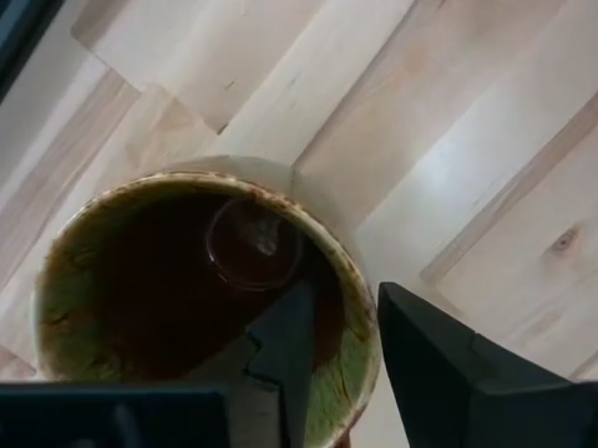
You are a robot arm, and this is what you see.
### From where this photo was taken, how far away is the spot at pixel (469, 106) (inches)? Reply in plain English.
In camera coordinates, the spot at pixel (469, 106) has a depth of 9 inches.

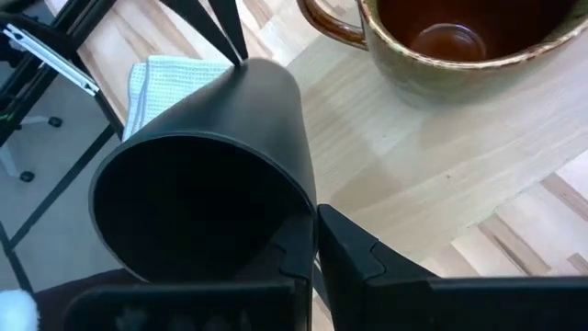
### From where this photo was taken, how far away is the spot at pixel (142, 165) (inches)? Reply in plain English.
In camera coordinates, the spot at pixel (142, 165) has a depth of 5 inches.

